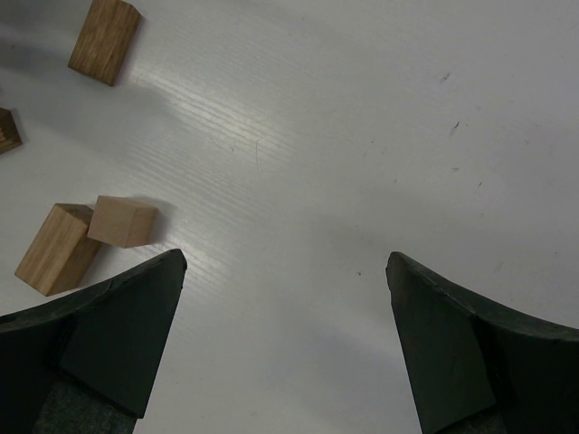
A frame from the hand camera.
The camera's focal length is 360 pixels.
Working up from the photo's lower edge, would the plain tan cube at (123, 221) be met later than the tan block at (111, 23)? no
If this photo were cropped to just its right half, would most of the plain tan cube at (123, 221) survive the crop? no
